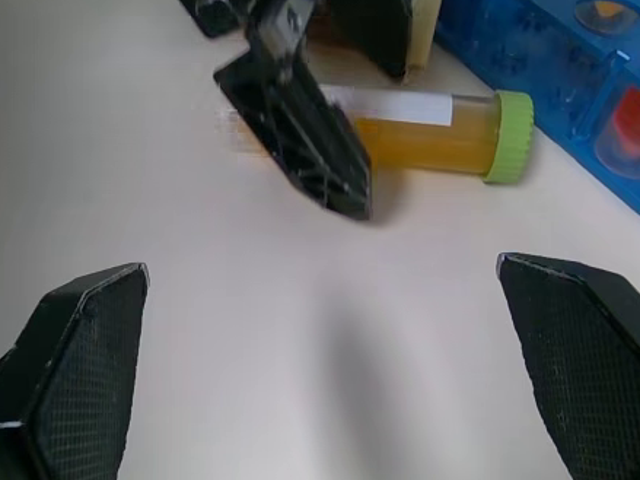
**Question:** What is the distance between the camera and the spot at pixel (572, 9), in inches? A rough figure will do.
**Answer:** 9 inches

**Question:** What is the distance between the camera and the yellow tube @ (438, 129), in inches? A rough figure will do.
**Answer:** 8 inches

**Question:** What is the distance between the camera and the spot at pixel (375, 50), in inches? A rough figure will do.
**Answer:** 9 inches

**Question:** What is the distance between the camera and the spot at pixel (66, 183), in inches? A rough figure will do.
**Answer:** 8 inches

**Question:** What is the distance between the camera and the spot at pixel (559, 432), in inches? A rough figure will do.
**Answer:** 3 inches

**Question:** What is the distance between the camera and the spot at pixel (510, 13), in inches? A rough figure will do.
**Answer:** 9 inches

